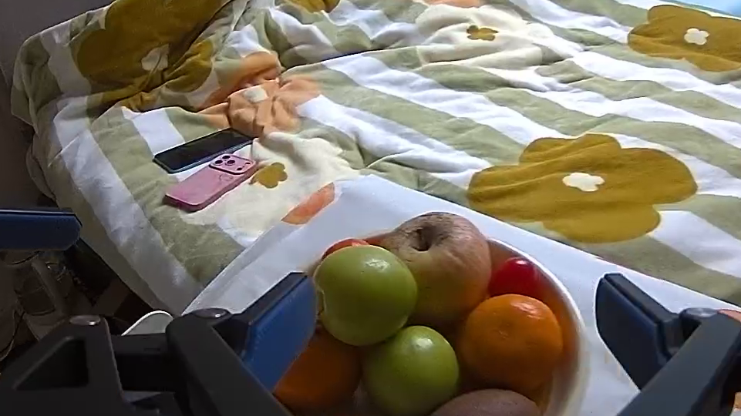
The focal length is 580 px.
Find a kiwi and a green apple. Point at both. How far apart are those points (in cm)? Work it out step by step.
Kiwi: at (480, 415), depth ≈ 26.7 cm
Green apple: at (365, 286), depth ≈ 28.6 cm
Gap in the image plane ≈ 8.7 cm
Depth gap = 28.6 - 26.7 = 1.9 cm
Distance = √(gap in the image plane² + depth gap²) = √(8.7² + 1.9²) = 8.9 cm
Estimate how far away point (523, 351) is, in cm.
29.5
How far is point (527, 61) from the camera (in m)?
1.059
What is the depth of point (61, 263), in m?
1.093
